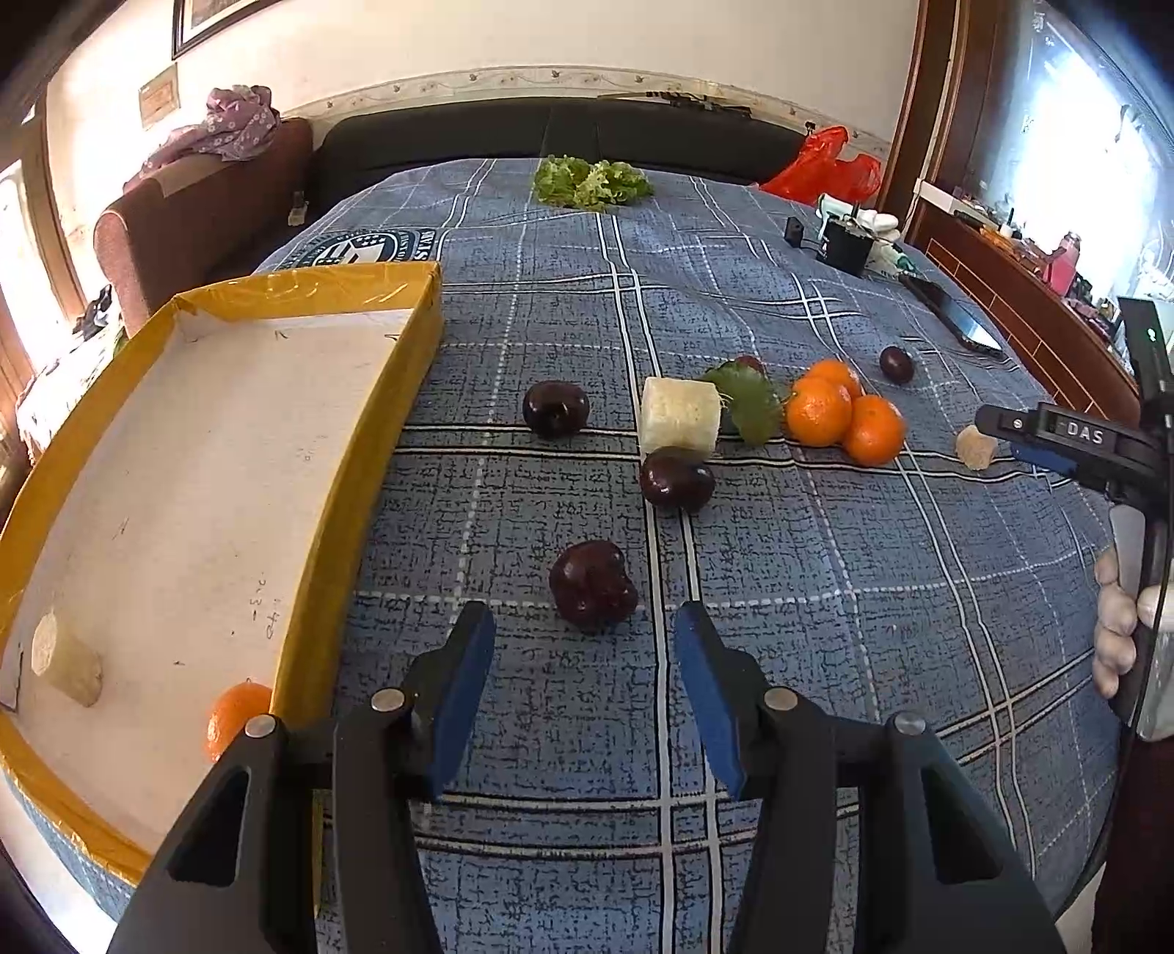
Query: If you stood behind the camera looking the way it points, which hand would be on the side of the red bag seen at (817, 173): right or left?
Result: right
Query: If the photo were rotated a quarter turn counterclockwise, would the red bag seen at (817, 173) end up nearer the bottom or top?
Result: top
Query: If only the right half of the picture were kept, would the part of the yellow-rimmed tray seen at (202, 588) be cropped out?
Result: yes
